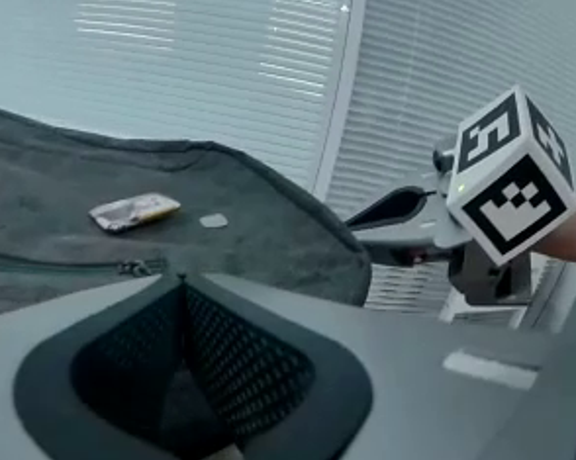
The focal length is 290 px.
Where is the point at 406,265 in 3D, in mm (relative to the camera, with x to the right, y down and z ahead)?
(98, 31, 264)

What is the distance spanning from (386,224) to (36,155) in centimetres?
33.8

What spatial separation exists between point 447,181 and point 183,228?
21.6cm

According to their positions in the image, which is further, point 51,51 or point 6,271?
point 51,51

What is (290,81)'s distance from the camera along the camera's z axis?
649mm

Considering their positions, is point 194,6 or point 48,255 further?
point 194,6

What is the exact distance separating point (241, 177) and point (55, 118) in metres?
0.63

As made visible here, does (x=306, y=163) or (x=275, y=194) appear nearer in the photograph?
(x=275, y=194)

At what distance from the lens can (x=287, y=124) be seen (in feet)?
2.27

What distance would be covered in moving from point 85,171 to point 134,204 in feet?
0.28

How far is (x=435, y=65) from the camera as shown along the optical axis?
689mm

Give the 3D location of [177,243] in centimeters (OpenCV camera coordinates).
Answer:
(-7.9, 1.3, 21.2)

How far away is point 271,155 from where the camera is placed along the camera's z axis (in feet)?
2.36

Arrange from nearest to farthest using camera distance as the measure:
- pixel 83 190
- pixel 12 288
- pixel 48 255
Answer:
pixel 12 288 < pixel 48 255 < pixel 83 190

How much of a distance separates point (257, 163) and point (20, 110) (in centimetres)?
74.0

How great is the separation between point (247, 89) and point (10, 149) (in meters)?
0.55

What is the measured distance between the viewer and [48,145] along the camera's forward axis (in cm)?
23.3

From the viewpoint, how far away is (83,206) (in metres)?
0.20

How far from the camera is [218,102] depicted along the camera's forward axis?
2.091 feet

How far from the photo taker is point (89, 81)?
545mm

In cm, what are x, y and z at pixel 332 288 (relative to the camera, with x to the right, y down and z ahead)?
(2.6, 3.4, 18.7)

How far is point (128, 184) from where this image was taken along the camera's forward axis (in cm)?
25.8

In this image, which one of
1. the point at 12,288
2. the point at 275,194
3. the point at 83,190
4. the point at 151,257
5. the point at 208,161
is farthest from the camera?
the point at 208,161
